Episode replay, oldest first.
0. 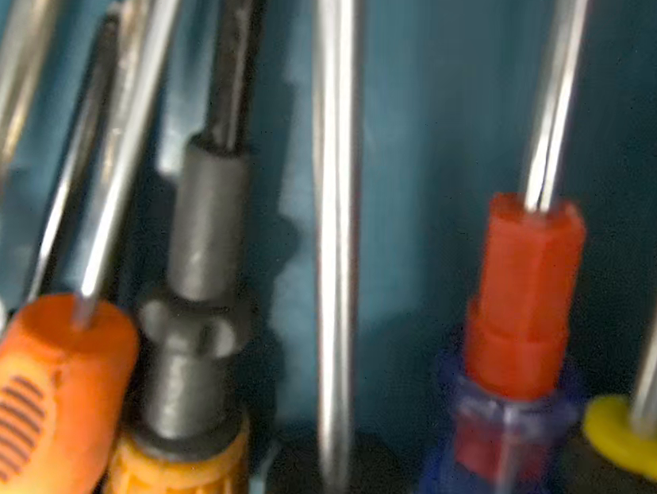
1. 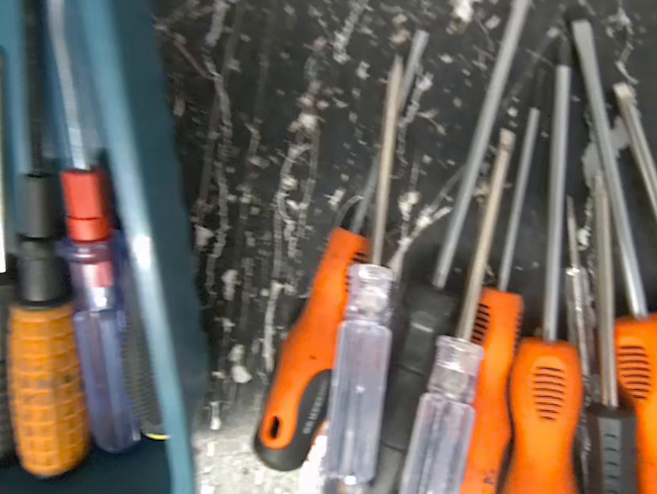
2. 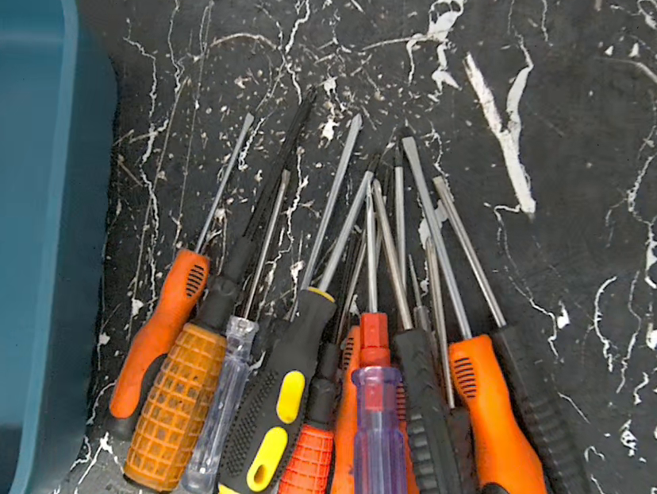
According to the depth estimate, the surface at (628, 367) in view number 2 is 0.242 m from the camera.
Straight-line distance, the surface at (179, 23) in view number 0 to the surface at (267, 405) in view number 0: 0.064 m.
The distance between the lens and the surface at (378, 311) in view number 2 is 0.232 m.
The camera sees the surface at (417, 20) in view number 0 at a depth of 0.079 m.
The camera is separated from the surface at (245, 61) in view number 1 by 0.204 m.
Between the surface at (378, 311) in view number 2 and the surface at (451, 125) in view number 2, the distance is 0.096 m.
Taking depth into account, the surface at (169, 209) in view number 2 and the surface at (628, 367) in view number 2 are 0.230 m apart.
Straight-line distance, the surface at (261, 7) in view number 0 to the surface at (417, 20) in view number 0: 0.024 m.
